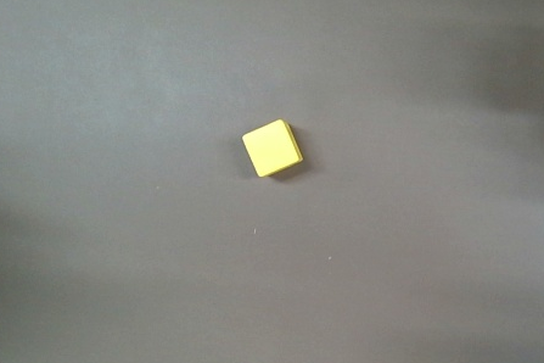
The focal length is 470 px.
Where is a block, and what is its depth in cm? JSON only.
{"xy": [273, 149], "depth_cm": 51.6}
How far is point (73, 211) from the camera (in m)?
0.583
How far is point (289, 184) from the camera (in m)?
0.571
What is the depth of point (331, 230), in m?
0.578
